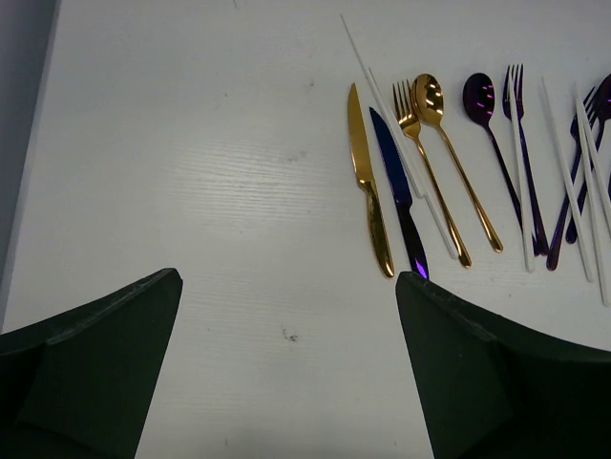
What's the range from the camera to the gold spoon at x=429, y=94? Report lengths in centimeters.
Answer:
About 39.9 centimeters
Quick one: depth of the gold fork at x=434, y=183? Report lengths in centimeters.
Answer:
About 40.3 centimeters
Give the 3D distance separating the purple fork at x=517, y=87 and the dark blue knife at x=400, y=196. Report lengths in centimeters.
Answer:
About 19.5 centimeters
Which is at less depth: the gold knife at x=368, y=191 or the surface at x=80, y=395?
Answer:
The surface at x=80, y=395
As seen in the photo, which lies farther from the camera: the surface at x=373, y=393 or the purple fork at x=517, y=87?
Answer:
The purple fork at x=517, y=87
